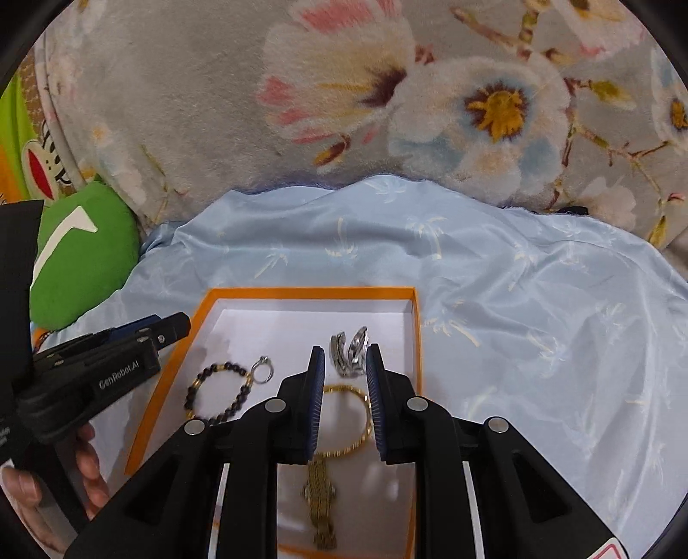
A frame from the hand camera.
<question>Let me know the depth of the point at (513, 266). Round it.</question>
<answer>21 centimeters.</answer>
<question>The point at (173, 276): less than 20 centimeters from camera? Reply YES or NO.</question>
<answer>NO.</answer>
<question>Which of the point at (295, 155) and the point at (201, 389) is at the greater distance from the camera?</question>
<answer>The point at (295, 155).</answer>
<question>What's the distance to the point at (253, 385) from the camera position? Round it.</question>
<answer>20 centimeters.</answer>
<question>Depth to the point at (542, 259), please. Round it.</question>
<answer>21 centimeters.</answer>
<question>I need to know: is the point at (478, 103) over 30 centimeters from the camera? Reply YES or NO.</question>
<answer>NO.</answer>
